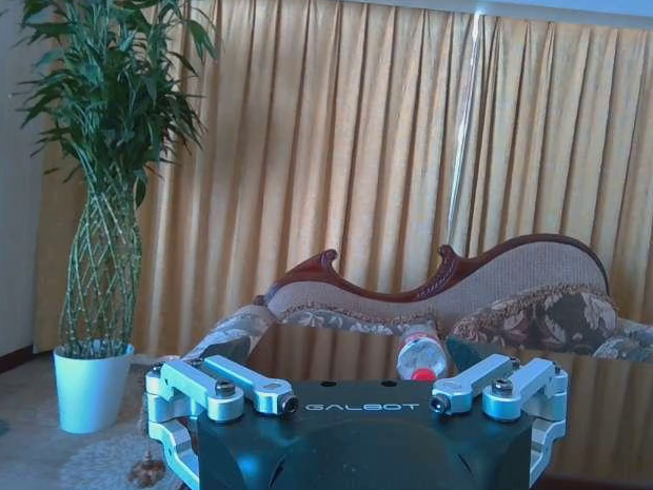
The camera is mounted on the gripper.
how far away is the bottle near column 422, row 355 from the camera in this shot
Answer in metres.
Maybe 0.568 m.
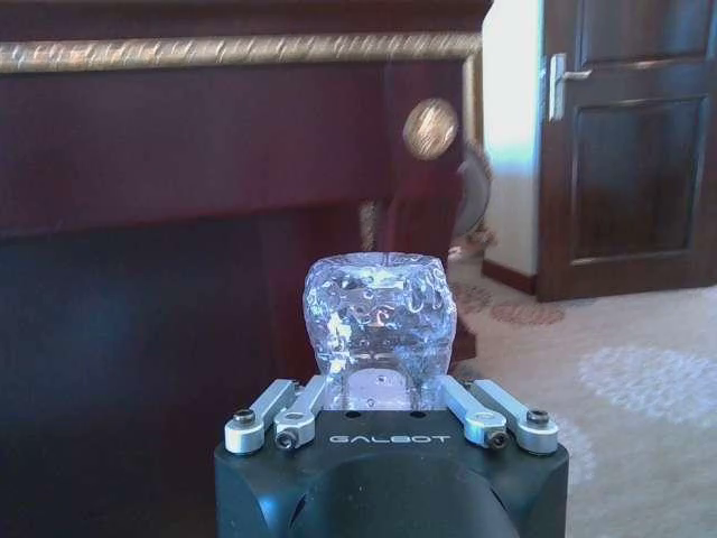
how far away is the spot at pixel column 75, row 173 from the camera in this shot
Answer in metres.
Maybe 0.310 m.
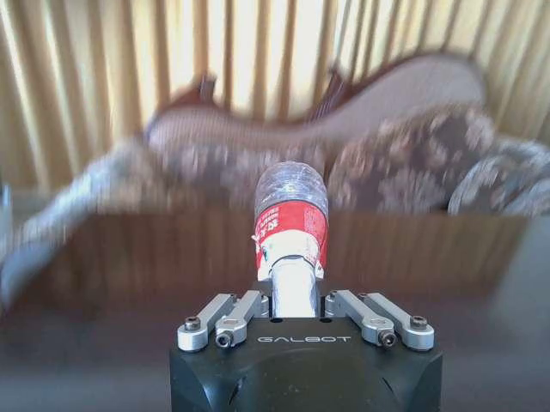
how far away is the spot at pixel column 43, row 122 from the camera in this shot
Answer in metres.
Maybe 1.931 m.
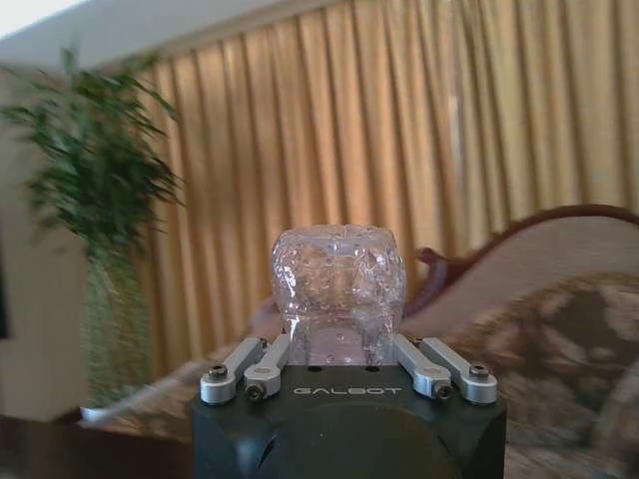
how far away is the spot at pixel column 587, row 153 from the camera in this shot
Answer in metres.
Maybe 1.812 m.
